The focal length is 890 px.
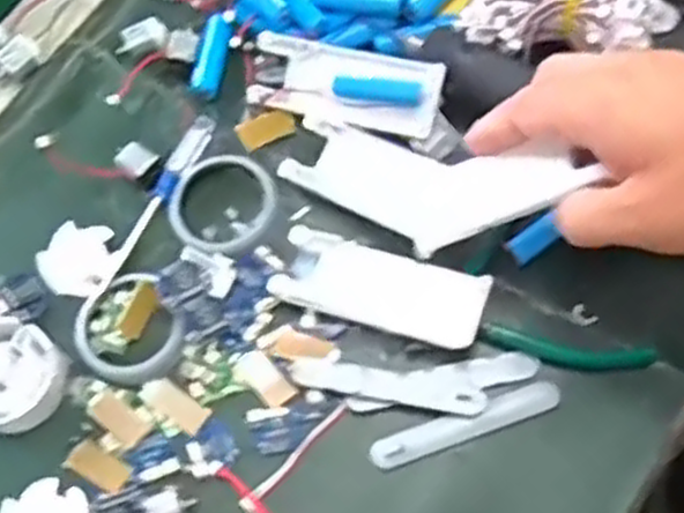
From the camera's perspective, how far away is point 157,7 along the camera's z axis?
53.9cm

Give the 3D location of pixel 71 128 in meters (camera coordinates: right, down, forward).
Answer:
(-0.152, -0.071, 0.513)

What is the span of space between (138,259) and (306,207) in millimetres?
94

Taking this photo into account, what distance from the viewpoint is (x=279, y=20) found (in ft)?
1.674

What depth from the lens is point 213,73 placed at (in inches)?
20.27

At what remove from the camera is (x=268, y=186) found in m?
0.485

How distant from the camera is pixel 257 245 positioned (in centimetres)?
47.4

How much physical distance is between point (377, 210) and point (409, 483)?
146 mm

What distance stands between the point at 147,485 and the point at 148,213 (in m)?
0.147

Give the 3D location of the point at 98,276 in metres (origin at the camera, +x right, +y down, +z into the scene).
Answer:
(-0.128, 0.012, 0.473)

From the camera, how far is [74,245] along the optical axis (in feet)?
1.569

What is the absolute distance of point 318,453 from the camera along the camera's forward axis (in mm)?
461

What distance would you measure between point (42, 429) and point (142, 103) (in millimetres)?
192

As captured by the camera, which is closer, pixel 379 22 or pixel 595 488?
pixel 595 488

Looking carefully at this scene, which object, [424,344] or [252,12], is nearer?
[424,344]

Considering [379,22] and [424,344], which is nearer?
[424,344]

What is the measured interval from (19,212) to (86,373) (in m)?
0.110

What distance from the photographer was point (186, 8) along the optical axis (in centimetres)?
54.1

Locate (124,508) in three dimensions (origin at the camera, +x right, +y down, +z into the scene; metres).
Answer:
(-0.105, 0.123, 0.426)

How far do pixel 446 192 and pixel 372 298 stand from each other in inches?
2.55

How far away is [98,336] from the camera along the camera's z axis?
1.513 ft
